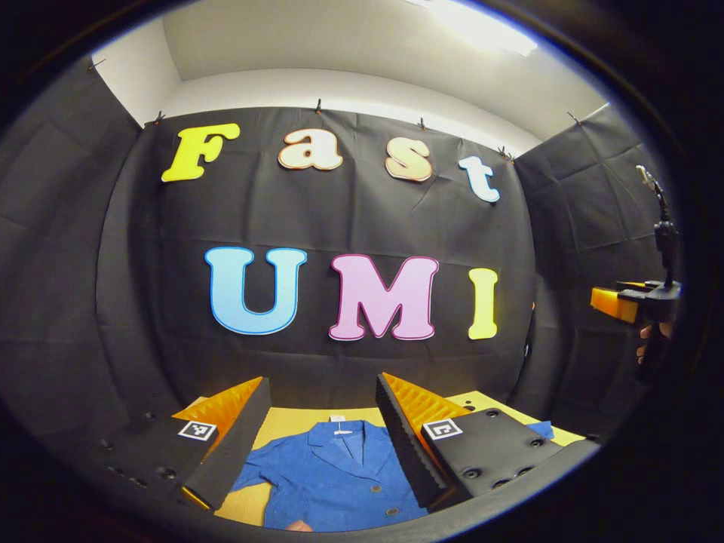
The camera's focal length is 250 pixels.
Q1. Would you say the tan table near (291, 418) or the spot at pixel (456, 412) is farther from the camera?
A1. tan table near (291, 418)

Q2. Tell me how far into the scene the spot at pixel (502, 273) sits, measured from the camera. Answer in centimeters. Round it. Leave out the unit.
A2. 74

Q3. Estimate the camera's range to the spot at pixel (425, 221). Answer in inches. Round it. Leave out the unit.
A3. 29

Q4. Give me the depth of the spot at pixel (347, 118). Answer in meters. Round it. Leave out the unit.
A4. 0.72

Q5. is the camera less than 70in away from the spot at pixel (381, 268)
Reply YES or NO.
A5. YES

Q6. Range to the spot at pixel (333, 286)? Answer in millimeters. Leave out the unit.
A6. 693

